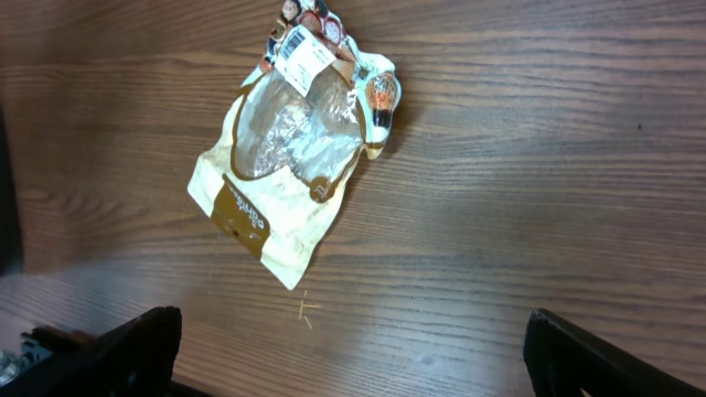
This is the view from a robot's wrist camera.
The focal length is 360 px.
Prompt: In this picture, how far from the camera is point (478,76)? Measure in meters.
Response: 0.256 m

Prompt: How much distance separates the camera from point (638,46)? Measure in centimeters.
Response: 21.9 cm

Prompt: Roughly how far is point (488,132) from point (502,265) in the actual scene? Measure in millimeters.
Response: 98 mm

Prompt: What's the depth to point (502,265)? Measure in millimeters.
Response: 265 mm

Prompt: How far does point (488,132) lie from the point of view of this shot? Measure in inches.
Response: 10.2 in

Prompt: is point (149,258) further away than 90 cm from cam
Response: Nope

